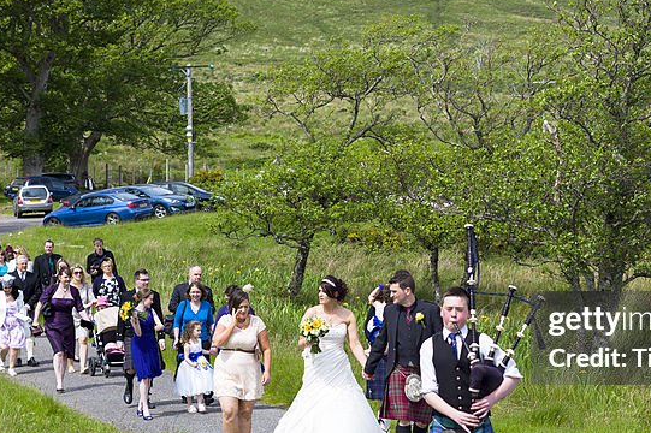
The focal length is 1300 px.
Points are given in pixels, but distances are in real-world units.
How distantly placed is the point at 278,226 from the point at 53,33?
33.5 meters

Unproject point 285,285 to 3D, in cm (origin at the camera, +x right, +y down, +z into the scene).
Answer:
(-115, 201, 3803)

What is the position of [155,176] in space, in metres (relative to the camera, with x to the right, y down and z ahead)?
(-10.04, -2.40, 77.99)

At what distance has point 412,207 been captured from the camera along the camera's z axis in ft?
107

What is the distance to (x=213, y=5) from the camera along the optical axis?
68.7 m

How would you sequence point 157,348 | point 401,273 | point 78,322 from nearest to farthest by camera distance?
point 401,273 → point 157,348 → point 78,322

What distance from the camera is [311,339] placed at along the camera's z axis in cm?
1340

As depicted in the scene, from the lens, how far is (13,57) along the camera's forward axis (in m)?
65.4

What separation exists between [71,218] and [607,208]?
32278 millimetres

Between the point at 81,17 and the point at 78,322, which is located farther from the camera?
the point at 81,17

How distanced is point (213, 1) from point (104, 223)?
66.1 ft

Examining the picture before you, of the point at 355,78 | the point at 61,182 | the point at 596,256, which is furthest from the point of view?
the point at 61,182

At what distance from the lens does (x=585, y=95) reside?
23.9 m

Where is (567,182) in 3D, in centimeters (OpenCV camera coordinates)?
(456, -65, 2428)

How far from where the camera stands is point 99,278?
19854 millimetres

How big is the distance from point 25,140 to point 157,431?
5076 centimetres

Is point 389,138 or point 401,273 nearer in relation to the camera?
point 401,273

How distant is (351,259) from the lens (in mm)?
40863

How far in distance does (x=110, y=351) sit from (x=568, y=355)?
22.2 feet

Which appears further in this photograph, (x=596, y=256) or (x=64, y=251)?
(x=64, y=251)

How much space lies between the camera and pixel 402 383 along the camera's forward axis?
1334cm

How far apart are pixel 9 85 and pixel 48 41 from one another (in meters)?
3.47

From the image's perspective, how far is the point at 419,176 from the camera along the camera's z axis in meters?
34.5
